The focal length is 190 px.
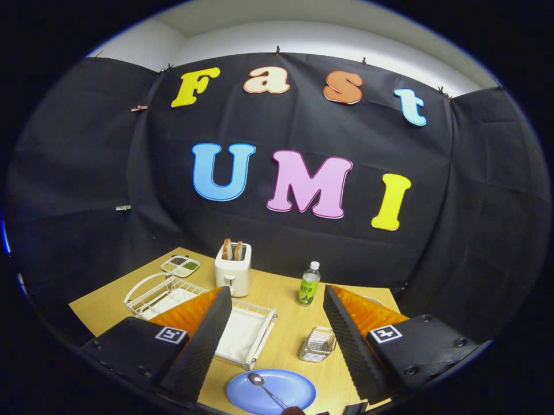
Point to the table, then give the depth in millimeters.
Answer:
(282, 340), 427 millimeters

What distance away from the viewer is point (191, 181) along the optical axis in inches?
35.37

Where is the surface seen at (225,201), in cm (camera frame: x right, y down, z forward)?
(-24.9, -3.5, 89.0)

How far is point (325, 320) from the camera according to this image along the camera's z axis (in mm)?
531

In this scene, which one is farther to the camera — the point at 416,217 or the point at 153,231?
the point at 153,231

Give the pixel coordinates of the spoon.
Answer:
(260, 382)

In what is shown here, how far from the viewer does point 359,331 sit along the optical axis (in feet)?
0.229

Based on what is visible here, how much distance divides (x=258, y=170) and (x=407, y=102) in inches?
35.85

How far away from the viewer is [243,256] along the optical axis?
2.273 feet

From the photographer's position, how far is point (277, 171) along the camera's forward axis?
83.3 cm

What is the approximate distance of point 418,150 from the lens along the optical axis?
715 millimetres

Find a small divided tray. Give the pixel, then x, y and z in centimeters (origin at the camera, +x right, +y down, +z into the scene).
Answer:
[181, 265], at (-44.3, 30.2, 75.6)

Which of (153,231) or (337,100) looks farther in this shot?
(153,231)

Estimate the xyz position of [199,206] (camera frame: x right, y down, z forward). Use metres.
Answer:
(-0.395, -0.011, 0.916)

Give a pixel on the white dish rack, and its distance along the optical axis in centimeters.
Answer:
[230, 329], 44.5 centimeters

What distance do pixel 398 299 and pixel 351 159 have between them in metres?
1.013

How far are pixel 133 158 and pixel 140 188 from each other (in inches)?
9.45

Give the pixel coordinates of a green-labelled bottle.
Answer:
(309, 283)

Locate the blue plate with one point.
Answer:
(294, 385)

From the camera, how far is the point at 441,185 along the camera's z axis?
72.6 centimetres

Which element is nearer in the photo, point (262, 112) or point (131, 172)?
point (262, 112)

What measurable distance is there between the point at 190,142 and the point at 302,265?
933 mm

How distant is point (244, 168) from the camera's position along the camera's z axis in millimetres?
848
